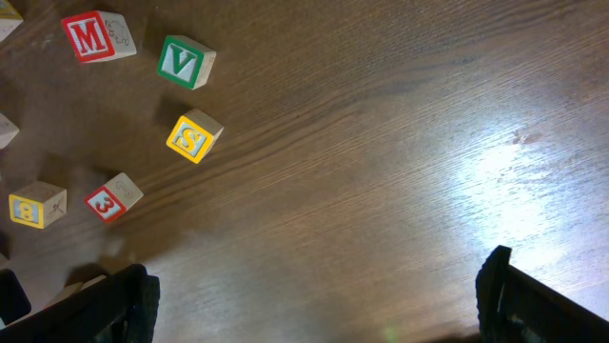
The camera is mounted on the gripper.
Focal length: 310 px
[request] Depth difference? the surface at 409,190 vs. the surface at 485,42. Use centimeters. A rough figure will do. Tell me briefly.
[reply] About 5 centimeters.
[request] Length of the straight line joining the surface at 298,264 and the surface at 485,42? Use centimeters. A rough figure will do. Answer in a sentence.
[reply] My estimate is 27 centimeters.
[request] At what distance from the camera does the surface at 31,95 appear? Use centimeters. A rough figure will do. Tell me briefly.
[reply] Around 27 centimeters.
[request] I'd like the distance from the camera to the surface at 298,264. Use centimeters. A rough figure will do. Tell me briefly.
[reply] Looks like 34 centimeters.
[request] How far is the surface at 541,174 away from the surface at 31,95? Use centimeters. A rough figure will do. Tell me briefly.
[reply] Estimated: 47 centimeters.
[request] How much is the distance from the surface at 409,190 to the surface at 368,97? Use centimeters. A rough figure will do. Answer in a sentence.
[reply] It's about 10 centimeters.
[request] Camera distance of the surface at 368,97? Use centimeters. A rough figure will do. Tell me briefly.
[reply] Maybe 26 centimeters.
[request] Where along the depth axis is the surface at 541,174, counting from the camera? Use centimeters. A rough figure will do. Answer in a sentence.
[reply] I'd estimate 29 centimeters.
